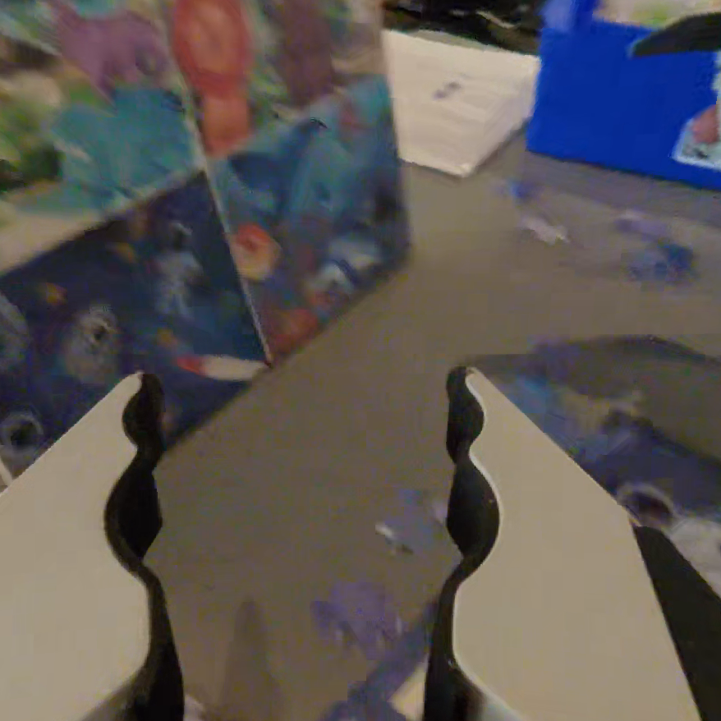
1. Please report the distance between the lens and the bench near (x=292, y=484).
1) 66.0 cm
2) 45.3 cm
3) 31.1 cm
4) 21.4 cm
3) 31.1 cm
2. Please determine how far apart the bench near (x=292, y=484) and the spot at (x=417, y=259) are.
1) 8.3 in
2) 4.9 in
1) 8.3 in
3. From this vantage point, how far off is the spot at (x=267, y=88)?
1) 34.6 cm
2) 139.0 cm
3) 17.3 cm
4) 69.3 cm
1) 34.6 cm
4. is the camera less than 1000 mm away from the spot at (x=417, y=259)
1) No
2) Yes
2) Yes
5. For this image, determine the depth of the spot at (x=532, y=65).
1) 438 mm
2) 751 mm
2) 751 mm
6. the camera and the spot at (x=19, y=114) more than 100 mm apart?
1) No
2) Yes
2) Yes
